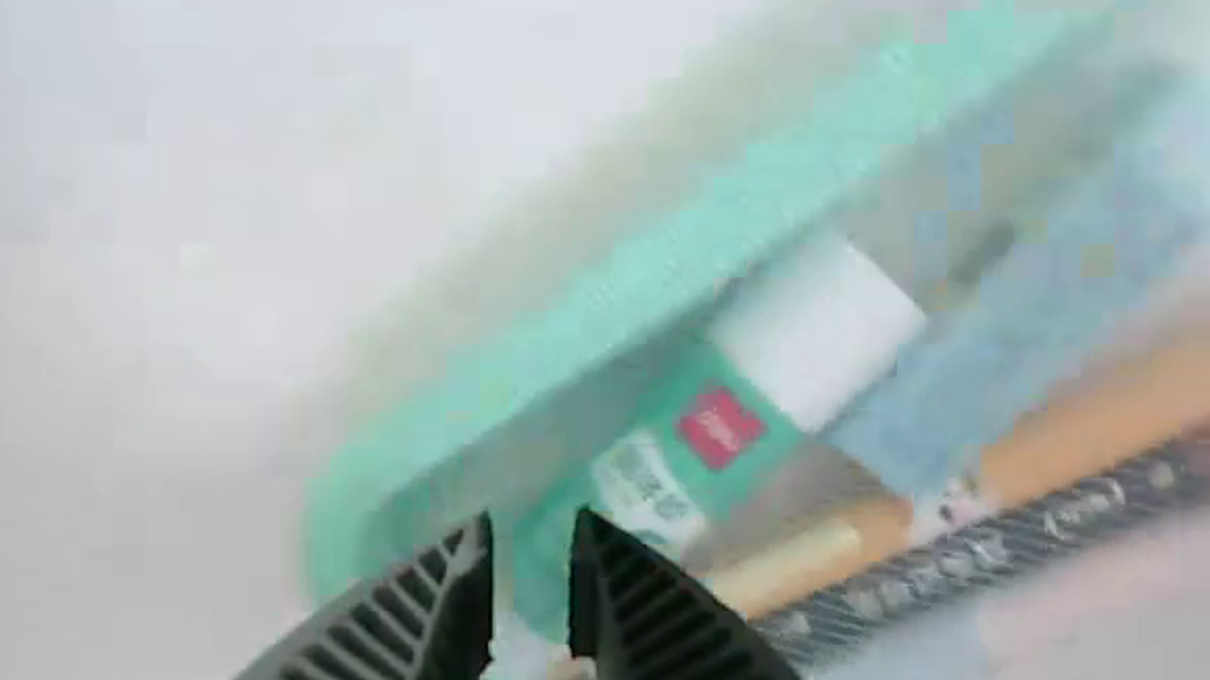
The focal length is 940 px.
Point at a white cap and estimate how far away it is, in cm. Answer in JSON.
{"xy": [812, 330], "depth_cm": 13.4}
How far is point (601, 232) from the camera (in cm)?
14.0
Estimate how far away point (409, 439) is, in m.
0.147
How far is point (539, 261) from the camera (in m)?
0.142
